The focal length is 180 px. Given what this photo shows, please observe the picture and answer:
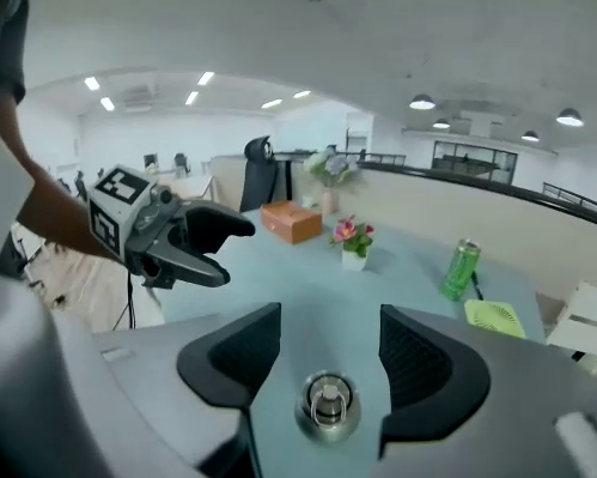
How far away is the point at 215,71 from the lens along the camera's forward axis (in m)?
1.855

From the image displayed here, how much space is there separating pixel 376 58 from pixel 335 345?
16.009ft

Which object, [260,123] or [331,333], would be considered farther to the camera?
[260,123]

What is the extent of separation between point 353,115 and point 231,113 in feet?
16.208

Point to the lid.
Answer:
(328, 401)

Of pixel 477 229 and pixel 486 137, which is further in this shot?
pixel 486 137

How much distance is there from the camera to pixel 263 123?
23.245 ft

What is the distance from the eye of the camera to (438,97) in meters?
3.621

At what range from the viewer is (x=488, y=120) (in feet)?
9.595

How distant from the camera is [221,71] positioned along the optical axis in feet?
6.180

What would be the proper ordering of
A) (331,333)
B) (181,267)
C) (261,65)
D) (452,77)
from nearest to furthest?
(181,267) → (331,333) → (261,65) → (452,77)

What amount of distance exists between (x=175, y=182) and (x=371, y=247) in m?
2.416

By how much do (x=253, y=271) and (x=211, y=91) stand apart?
6870 mm

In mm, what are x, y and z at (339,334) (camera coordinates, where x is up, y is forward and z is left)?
(-191, 331, -74)

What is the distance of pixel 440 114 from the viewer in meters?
4.150

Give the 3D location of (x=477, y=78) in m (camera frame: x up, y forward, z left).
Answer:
(3.980, 1.977, -4.337)

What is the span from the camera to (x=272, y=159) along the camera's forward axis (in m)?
1.049

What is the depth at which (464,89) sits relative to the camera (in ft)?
8.728
